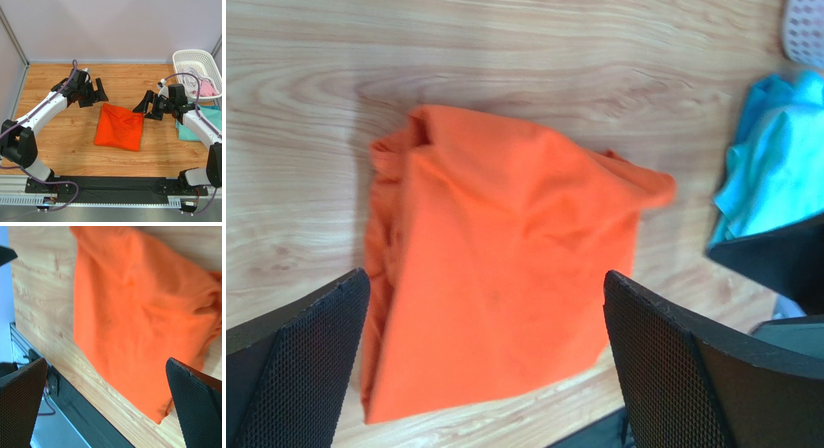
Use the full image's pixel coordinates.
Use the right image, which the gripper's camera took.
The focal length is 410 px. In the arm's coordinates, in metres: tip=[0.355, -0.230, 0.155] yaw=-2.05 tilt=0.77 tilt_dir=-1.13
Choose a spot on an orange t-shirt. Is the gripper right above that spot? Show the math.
Orange t-shirt: pixel (505, 270)
Going straight down, the gripper lands at: (381, 202)
Offset right in the picture ≈ 0.081 m
Offset up in the picture ≈ -0.055 m
Picture right, in the arm's axes = (cos(yaw), sin(yaw)) = (cos(-2.05), sin(-2.05)) = (-0.461, -0.887)
Picture up, in the arm's axes = (-sin(yaw), cos(yaw)) = (0.887, -0.461)
Move = offset right * picture right + offset up * picture up = 0.081 * (-0.461, -0.887) + (-0.055) * (0.887, -0.461) = (-0.086, -0.046) m
Target = tip + move = (0.355, -0.230) + (-0.086, -0.046) = (0.269, -0.276) m
Length of the move = sqrt((-0.086)^2 + (-0.046)^2) = 0.098 m
Lined up (within 0.02 m)? 0.098 >= 0.02, so no
